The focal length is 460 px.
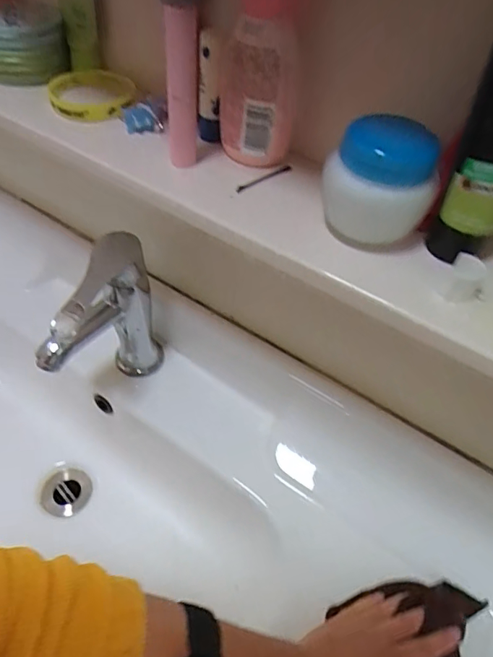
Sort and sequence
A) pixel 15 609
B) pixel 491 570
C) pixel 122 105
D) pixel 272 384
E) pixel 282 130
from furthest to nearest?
pixel 272 384, pixel 491 570, pixel 122 105, pixel 282 130, pixel 15 609

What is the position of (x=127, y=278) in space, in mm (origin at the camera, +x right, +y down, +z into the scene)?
(-116, -49, 448)

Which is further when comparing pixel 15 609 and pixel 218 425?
pixel 218 425

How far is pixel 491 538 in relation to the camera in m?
0.43

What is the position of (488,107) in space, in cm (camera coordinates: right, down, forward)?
(11.2, -10.3, 21.2)

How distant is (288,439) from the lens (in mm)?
519

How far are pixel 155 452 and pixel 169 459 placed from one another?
0.070 ft

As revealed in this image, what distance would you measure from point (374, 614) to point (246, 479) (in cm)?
18.6

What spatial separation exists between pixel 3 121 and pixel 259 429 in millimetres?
384

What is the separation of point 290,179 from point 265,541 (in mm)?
382

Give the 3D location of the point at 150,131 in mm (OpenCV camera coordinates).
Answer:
(-71, -147, 339)

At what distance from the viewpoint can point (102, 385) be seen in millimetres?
585

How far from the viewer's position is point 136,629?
25.3 cm

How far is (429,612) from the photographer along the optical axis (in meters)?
0.39

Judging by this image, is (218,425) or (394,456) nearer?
(394,456)

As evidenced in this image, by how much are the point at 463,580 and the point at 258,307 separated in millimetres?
342

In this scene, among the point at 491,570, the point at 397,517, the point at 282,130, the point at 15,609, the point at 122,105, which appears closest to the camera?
the point at 15,609

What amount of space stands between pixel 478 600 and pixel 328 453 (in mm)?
187

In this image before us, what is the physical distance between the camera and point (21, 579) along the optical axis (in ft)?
0.74

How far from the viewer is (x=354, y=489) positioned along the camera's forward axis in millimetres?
493

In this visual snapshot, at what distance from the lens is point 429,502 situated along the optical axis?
18.23 inches

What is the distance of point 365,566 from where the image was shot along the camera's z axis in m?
0.47

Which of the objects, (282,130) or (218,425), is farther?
(218,425)
